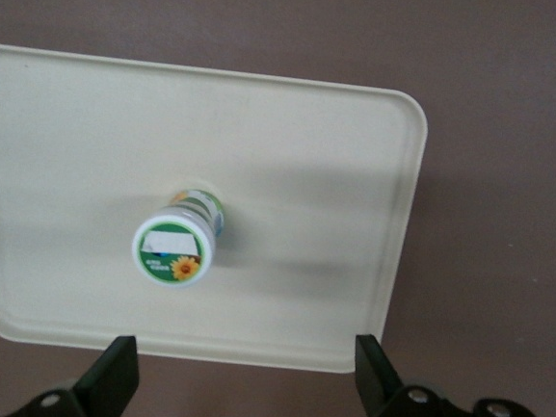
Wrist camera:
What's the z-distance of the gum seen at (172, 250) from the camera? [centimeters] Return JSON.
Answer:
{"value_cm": 24.9}
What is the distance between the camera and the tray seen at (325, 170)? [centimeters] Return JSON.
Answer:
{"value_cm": 32.1}
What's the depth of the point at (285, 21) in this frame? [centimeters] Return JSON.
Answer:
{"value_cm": 29.0}
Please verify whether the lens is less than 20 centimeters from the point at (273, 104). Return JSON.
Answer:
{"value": false}
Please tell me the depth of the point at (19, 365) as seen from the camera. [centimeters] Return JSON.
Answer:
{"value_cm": 37.1}
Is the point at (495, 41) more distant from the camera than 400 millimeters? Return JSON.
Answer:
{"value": false}
